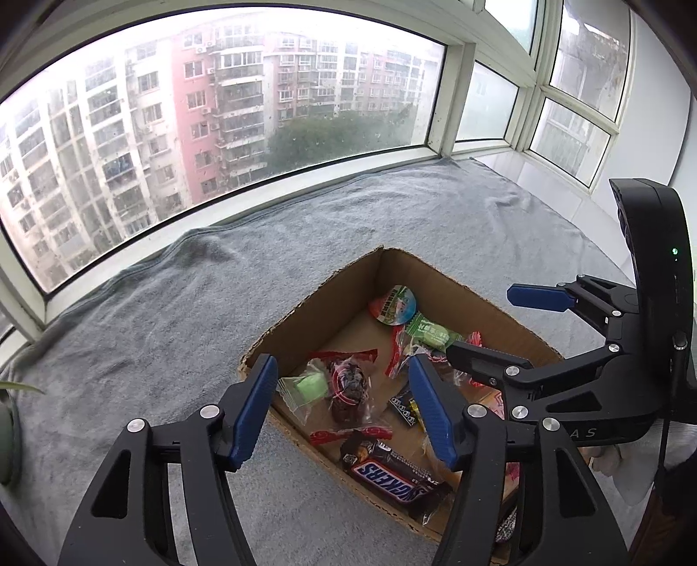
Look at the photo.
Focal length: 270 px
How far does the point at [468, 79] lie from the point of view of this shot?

43.1cm

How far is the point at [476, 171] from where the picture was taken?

58.9cm

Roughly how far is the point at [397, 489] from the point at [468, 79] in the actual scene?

73.6cm

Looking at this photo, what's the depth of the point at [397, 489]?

13.8cm

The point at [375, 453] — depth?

15.2cm

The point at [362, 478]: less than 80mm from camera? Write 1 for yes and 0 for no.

0

